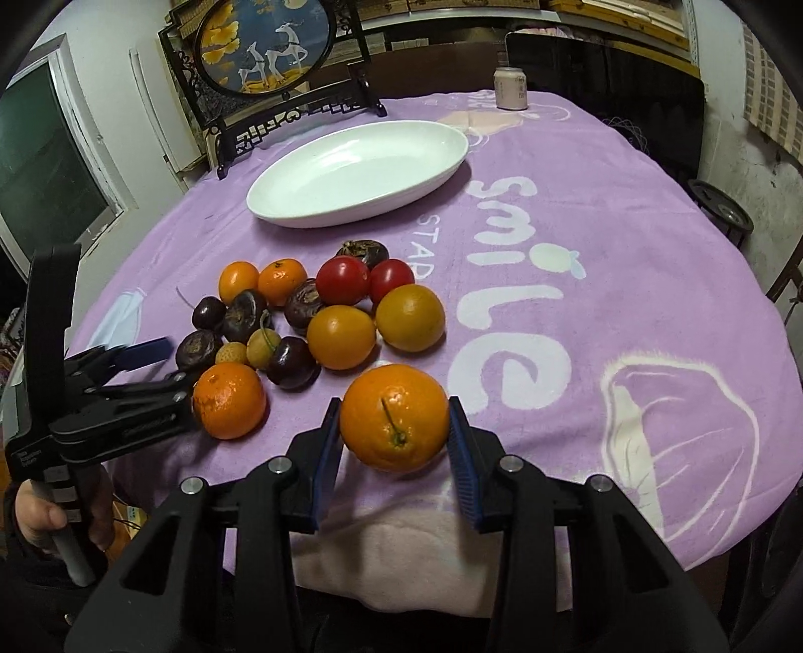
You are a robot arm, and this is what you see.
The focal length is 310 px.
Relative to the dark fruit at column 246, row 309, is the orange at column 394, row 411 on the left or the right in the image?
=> right
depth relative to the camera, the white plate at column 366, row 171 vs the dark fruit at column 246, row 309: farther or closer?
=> farther
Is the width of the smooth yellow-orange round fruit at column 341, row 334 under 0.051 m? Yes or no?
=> yes
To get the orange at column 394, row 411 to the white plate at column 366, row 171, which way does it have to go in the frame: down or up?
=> up
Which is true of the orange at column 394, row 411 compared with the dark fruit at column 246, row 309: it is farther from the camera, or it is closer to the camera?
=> closer
